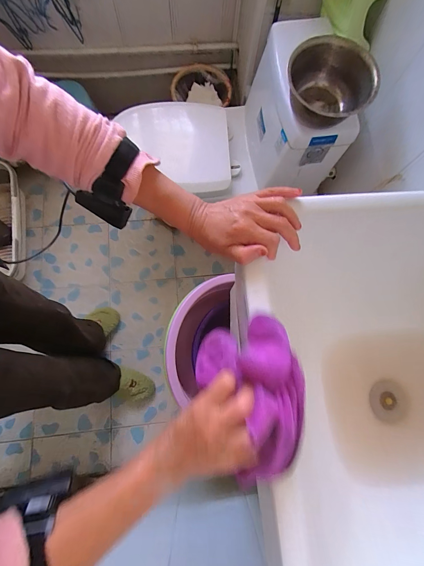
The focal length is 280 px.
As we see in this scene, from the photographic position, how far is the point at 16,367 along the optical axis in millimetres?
611

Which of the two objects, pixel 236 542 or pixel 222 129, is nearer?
pixel 236 542

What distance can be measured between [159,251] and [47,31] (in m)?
0.898

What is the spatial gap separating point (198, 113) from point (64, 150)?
0.779 m

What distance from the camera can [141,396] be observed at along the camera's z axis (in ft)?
3.651

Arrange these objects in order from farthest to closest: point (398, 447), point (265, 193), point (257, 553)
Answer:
point (257, 553) → point (398, 447) → point (265, 193)

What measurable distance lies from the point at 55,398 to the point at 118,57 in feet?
4.426

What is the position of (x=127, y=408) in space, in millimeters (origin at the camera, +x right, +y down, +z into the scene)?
(-348, 515, 1132)

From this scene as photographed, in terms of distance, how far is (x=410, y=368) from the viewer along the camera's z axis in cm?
45.0

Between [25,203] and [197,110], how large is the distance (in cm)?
94.1

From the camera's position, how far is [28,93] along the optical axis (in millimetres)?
267

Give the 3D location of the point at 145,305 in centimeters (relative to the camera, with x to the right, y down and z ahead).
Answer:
(-29.7, 10.0, 123.8)

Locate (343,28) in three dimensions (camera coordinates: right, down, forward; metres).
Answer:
(0.347, -0.668, 0.725)

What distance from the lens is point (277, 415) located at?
275 mm

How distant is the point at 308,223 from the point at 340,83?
523mm

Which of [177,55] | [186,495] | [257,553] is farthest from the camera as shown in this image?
[177,55]

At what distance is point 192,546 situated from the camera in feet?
2.261

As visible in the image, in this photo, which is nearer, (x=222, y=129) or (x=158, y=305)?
(x=222, y=129)

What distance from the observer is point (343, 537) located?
1.281 feet

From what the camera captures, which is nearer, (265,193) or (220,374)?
(220,374)

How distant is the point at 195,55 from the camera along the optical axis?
114.6cm

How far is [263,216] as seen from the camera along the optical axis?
1.085ft

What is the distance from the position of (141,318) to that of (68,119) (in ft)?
3.304
